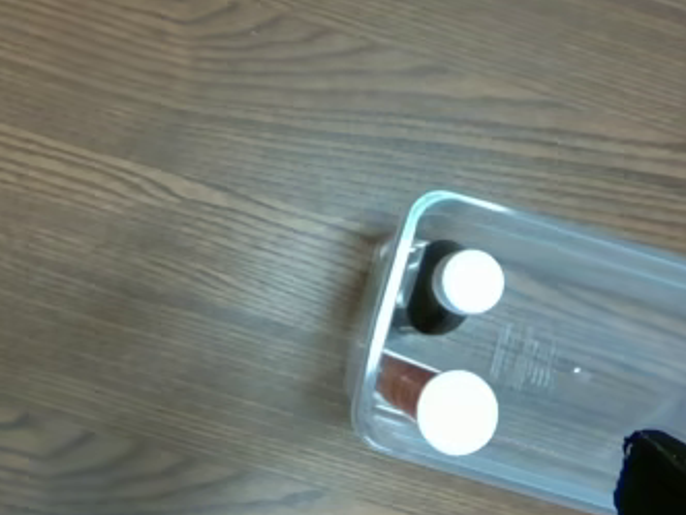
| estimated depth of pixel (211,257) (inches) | 16.2 |
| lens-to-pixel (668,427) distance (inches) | 18.0 |
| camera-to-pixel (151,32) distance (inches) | 16.3 |
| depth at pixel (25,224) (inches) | 15.5 |
